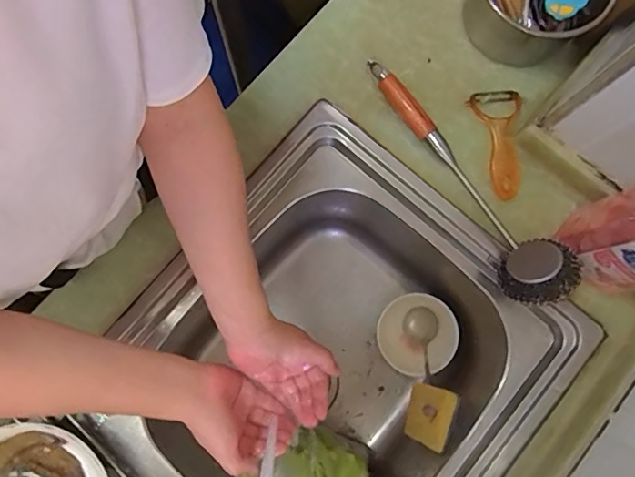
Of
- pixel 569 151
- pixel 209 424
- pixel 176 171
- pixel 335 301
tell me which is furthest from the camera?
pixel 335 301

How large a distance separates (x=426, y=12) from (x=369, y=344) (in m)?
0.468

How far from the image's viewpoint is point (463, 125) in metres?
0.608

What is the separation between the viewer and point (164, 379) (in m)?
0.441

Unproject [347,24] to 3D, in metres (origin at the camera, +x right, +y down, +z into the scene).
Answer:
(0.038, -0.268, 0.637)

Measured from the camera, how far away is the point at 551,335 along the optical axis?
23.17 inches

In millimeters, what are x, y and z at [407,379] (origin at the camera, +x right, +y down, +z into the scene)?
(136, 213, 771)

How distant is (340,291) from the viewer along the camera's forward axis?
2.600 ft

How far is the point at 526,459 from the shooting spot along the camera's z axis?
1.847 ft

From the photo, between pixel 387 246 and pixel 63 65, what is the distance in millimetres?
570

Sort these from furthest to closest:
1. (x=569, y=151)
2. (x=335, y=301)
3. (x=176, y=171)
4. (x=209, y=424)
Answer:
(x=335, y=301) → (x=569, y=151) → (x=209, y=424) → (x=176, y=171)

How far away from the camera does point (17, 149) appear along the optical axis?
0.879 ft

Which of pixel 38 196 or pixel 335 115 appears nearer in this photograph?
pixel 38 196

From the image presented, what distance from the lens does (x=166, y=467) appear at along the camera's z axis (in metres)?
0.566

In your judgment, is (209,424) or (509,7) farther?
(509,7)

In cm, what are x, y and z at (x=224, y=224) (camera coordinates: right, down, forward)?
(-8.0, -1.2, 43.6)

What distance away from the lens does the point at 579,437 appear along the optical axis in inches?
21.46

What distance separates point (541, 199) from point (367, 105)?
0.779 feet

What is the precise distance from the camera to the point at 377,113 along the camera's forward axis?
2.011ft

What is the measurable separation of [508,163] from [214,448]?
1.456ft

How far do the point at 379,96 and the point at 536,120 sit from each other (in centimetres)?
18.0

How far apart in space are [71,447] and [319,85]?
1.586 ft

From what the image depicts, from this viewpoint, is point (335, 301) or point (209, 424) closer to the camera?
point (209, 424)
